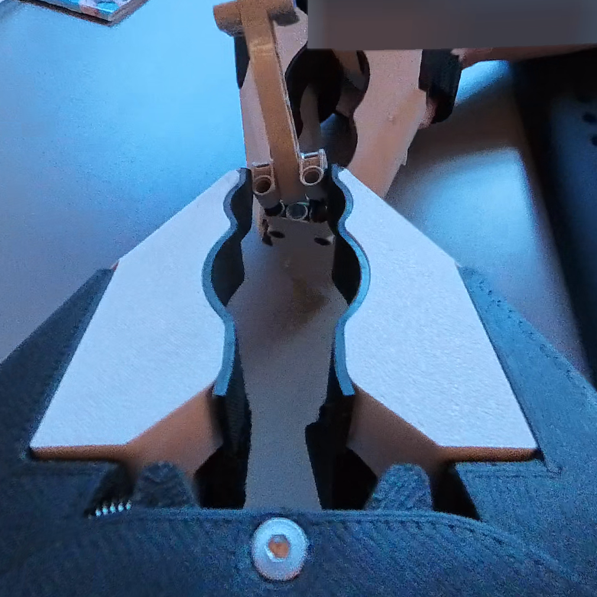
The image puts the small grey building-brick assembly seen at (294, 212) at a depth of 15.4 cm.
The grey table seen at (3, 203) appears at a camera distance of 21.6 cm.
In the real scene, the surface at (89, 479) and the grey table seen at (3, 203) are separated by 20.0 cm, point to point.
The distance from the camera to the surface at (447, 411) comes out to 7.2 cm.
The segment joining the small grey building-brick assembly seen at (294, 212) and the surface at (366, 293) has a length of 7.1 cm.
Measured from the camera, the surface at (89, 479) is 6.5 cm away.
As far as I can tell, the surface at (62, 460) is 6.8 cm from the camera.
